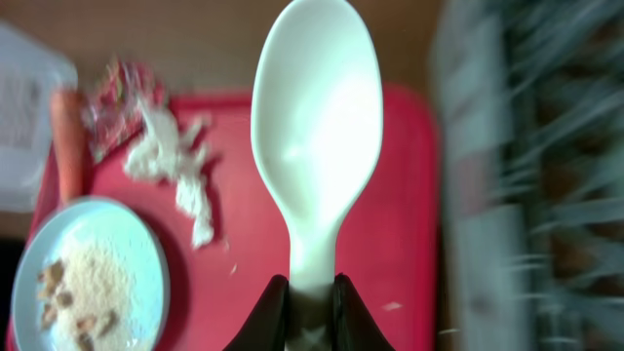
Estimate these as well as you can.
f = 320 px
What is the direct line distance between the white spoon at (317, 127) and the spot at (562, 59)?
Approximately 22.3 cm
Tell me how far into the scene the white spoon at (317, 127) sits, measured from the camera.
Approximately 11.1 cm
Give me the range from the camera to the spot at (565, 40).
Approximately 22.7 cm
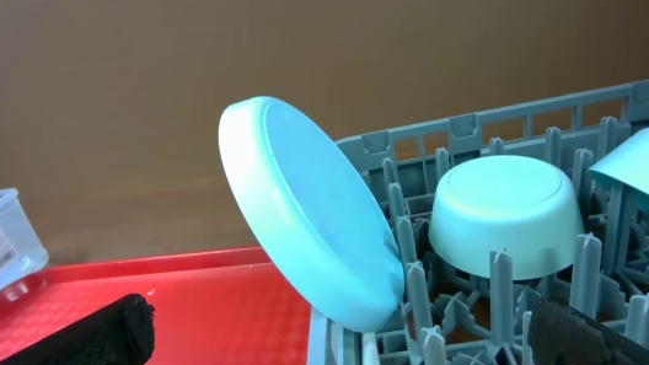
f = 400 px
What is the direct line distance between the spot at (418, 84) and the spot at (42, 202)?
Approximately 71.8 cm
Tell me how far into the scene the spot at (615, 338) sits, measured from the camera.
Approximately 7.0 cm
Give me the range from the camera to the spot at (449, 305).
Approximately 27.9 cm
